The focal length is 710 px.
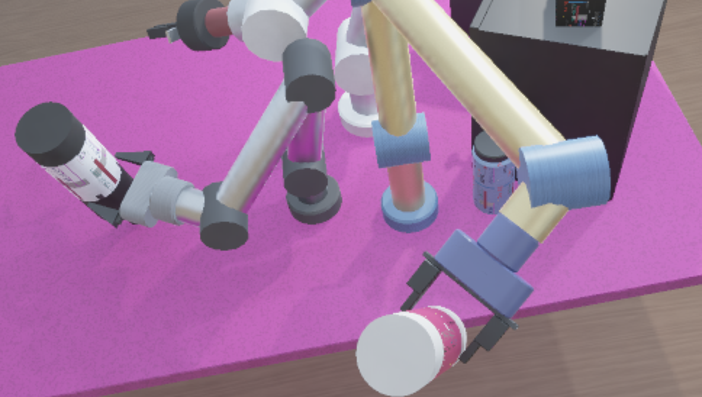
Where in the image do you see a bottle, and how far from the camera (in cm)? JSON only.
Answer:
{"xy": [73, 155], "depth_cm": 106.7}

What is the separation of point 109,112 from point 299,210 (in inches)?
21.66

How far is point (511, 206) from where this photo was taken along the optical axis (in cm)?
76.3

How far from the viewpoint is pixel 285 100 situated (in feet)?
3.448

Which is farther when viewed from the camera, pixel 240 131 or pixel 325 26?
pixel 325 26

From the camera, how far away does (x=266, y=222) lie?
4.228ft

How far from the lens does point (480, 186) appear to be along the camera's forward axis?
117.2 cm

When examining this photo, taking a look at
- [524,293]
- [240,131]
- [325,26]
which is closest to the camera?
[524,293]

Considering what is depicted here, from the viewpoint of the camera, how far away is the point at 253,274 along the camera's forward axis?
4.008ft

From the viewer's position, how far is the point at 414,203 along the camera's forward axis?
119.4cm

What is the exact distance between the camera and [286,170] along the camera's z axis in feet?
3.871

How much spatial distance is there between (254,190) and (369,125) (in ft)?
1.127

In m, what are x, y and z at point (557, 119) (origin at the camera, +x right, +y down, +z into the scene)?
(0.320, -0.122, 1.111)

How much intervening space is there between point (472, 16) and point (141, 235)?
2.559 feet

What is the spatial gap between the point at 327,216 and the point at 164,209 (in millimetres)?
286

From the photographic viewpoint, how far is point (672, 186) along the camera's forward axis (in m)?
1.205

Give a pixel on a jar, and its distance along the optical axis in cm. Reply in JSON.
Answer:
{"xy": [490, 176], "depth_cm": 113.9}

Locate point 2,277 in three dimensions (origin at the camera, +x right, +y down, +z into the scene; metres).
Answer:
(-0.633, 0.144, 1.301)
